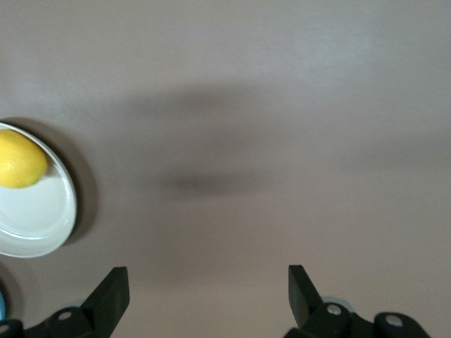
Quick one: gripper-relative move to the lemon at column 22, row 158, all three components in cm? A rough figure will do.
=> 23 centimeters to the left, 5 centimeters up, 16 centimeters forward
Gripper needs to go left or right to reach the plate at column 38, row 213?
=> Left
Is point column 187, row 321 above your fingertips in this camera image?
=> No
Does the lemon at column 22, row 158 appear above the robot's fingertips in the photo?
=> Yes
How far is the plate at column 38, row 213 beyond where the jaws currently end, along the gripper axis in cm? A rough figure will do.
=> Around 22 centimeters
